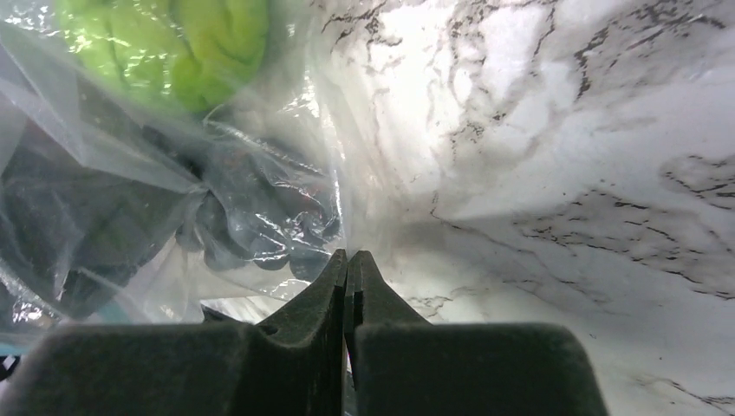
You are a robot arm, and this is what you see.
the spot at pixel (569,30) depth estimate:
82 mm
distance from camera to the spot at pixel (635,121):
82 mm
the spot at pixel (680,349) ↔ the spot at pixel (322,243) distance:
131 mm
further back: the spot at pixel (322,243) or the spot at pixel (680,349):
the spot at pixel (322,243)
